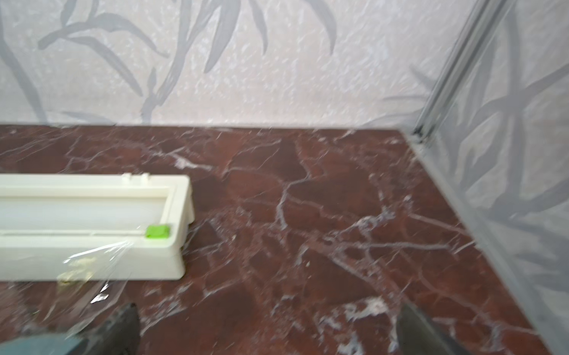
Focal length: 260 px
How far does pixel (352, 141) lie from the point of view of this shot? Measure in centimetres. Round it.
52 centimetres
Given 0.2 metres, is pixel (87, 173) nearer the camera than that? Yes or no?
no
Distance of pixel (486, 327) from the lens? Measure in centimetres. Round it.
31 centimetres
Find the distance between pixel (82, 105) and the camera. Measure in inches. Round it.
19 inches
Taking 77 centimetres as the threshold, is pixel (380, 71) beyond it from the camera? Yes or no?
no
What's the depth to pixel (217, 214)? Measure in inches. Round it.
15 inches
